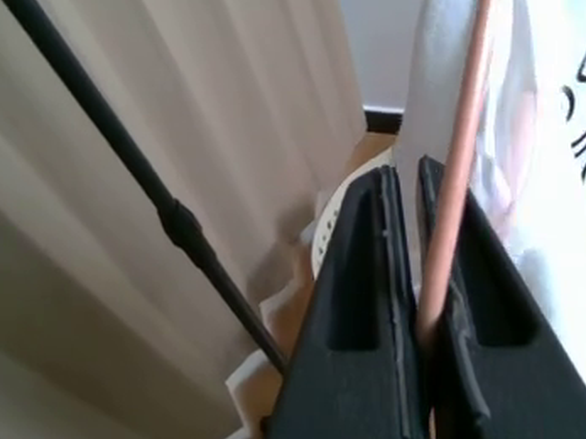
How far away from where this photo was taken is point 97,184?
78.1 cm

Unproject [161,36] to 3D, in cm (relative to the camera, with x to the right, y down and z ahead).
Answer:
(-18.6, -26.4, 80.9)

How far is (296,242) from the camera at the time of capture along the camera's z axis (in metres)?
1.254

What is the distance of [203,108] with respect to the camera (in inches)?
35.86

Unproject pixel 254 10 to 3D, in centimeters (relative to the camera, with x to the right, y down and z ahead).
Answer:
(-6.5, -36.0, 95.1)

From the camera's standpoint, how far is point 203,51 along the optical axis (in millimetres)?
880

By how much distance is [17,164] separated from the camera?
690 millimetres

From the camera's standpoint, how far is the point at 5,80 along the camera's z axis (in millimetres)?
652

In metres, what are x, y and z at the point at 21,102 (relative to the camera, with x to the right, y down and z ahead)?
(-0.311, -0.136, 0.671)

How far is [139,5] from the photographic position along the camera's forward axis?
2.522 ft

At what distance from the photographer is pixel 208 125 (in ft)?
3.053

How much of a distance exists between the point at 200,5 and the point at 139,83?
161 millimetres

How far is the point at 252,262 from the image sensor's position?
1124mm

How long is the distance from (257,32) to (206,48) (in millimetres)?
128

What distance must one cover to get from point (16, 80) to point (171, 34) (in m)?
0.238
